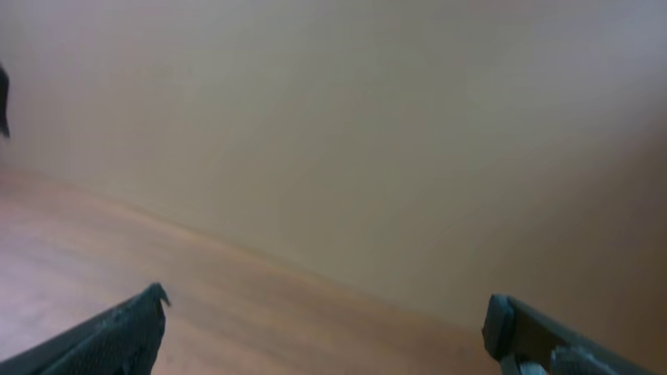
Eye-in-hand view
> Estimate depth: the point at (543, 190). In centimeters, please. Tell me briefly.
In this image, the depth of the point at (543, 190) is roughly 54.7 cm.
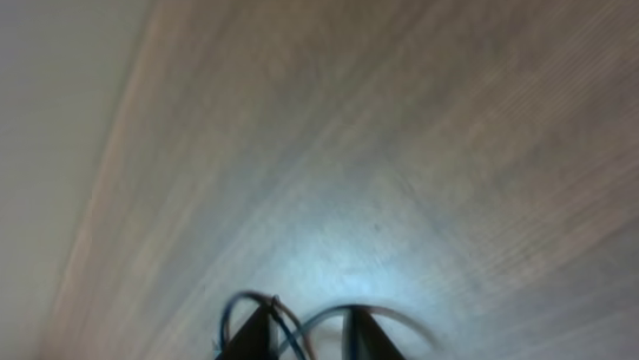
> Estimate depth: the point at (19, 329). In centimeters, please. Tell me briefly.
In this image, the depth of the point at (19, 329) is roughly 72.3 cm.
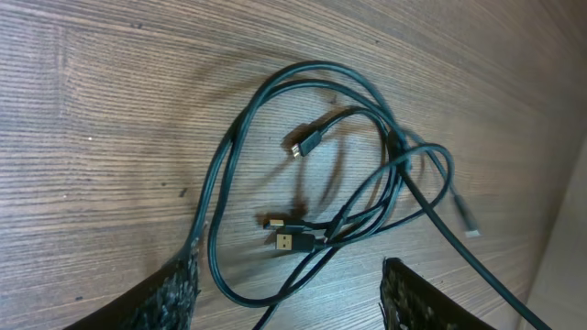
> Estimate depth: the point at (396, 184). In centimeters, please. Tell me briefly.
In this image, the depth of the point at (396, 184) is roughly 29.3 cm.
